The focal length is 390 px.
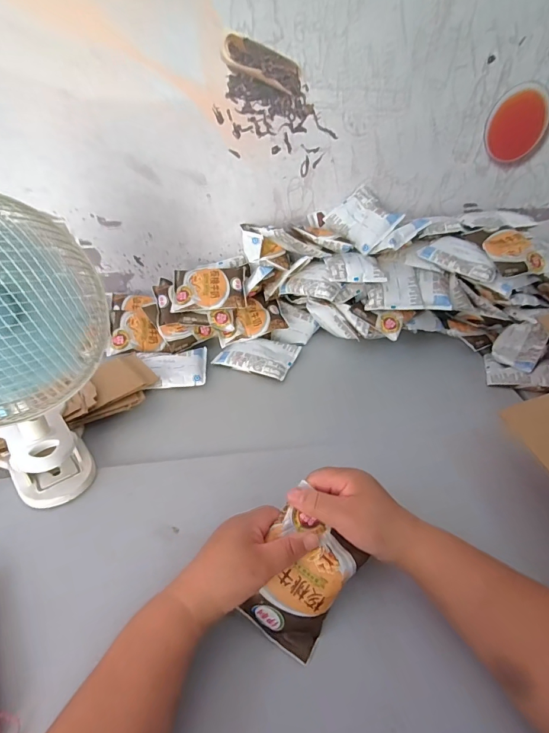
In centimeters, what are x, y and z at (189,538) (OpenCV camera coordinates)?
(-9.5, 19.4, 43.9)

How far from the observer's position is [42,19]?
573 mm

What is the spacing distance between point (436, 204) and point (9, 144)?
0.761m

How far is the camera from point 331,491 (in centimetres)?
38.3

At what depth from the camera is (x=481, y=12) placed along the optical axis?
0.618m

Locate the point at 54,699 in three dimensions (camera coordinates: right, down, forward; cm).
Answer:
(-18.2, 27.6, 32.3)

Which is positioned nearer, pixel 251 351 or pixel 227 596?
pixel 227 596

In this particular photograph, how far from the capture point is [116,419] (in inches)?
23.14

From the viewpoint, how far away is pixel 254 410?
1.999ft

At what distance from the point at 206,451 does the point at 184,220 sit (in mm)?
440

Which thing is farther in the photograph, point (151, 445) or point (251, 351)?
point (251, 351)

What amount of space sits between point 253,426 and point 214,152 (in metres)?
0.469

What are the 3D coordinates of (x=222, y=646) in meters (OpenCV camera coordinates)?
(-0.046, 0.247, 0.341)

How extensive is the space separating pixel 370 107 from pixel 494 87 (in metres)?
0.220

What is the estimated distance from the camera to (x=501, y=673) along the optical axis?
299mm

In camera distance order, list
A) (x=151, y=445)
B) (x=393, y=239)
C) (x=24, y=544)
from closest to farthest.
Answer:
(x=24, y=544)
(x=151, y=445)
(x=393, y=239)

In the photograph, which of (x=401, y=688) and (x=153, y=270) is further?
(x=153, y=270)

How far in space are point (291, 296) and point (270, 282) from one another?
4.9 centimetres

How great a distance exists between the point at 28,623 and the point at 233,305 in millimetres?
503

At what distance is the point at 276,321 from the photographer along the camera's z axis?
0.718m

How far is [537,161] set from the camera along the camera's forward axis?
29.97 inches

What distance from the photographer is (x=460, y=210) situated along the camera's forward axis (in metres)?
0.804

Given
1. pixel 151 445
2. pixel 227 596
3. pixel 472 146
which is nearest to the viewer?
pixel 227 596
